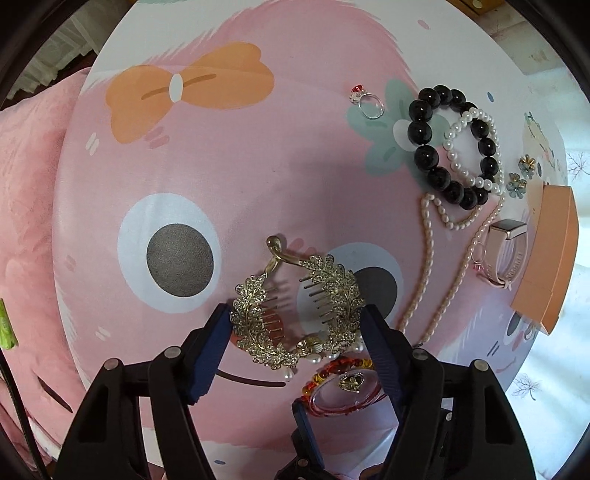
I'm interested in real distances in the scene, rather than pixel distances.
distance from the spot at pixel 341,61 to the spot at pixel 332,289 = 12.6 cm.
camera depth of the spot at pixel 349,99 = 9.6 cm.
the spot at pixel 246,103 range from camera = 9.2 cm.
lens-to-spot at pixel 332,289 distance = 11.3 cm.
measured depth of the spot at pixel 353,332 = 11.4 cm.
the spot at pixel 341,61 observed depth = 9.1 cm.
